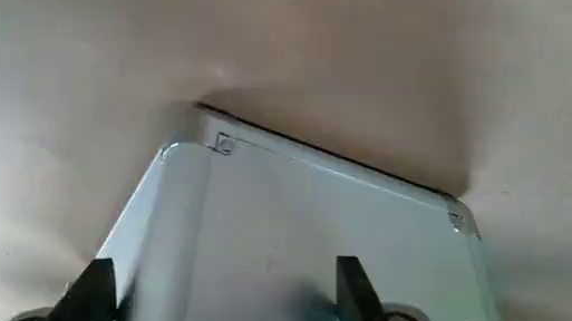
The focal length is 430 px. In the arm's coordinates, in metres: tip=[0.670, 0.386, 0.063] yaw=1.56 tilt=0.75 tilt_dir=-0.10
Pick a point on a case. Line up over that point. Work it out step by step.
Case: at (318, 235)
Going straight down, the gripper lands at: (244, 134)
Gap right in the picture ~ 0.032 m
Gap up in the picture ~ 0.001 m
Picture right, in the arm's axes = (cos(yaw), sin(yaw)) = (cos(1.56), sin(1.56)) = (0.011, 1.000)
Picture up, in the arm's axes = (-sin(yaw), cos(yaw)) = (-1.000, 0.011)
Move = gap right * picture right + gap up * picture up = 0.032 * (0.011, 1.000) + 0.001 * (-1.000, 0.011) = (-0.001, 0.032) m
Goal = tip + move = (0.670, 0.386) + (-0.001, 0.032) = (0.669, 0.418) m
Distance to move = sqrt((-0.001)**2 + 0.032**2) = 0.032 m
Lined up before the move (within 0.02 m)? 0.032 >= 0.02, so no
